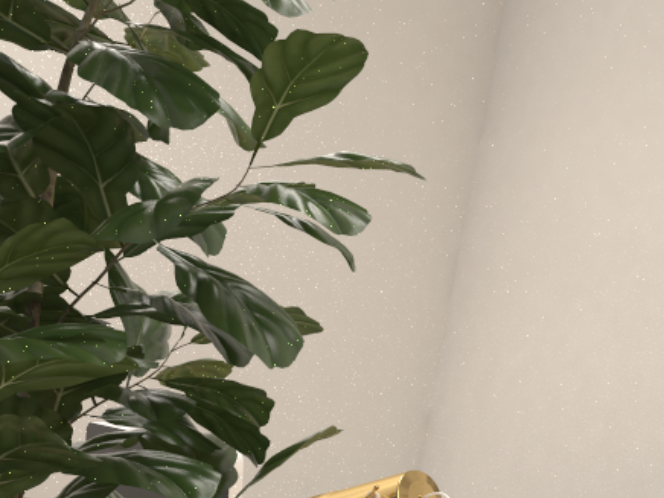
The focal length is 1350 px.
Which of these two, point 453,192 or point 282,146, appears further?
point 453,192

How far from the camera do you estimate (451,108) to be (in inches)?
158

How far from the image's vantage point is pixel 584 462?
343 centimetres

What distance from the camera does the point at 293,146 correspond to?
12.1 ft

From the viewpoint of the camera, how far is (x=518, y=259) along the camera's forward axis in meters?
3.81

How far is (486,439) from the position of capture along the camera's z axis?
12.3 feet

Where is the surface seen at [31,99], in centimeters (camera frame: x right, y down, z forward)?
(-18, -9, 83)

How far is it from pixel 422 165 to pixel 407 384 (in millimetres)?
641

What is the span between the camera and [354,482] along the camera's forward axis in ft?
12.5

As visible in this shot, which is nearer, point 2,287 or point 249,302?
point 2,287

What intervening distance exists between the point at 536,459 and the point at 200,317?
282 cm

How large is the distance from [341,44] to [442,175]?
10.6ft

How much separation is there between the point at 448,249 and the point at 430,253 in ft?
0.23

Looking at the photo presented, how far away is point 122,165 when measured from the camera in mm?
851

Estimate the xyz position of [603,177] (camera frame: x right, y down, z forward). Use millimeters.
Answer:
(735, -195, 3612)

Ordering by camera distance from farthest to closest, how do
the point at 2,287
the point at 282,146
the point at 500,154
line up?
1. the point at 500,154
2. the point at 282,146
3. the point at 2,287

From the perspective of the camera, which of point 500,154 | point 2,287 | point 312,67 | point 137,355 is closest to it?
point 2,287

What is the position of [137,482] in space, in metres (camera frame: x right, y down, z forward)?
(-0.11, 0.14, 0.82)

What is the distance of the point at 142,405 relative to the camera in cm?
86

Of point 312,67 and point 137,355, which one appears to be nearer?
point 312,67

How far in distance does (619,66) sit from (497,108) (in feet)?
1.60

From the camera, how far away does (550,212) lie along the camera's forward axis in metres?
3.75

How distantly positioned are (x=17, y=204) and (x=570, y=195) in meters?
2.99
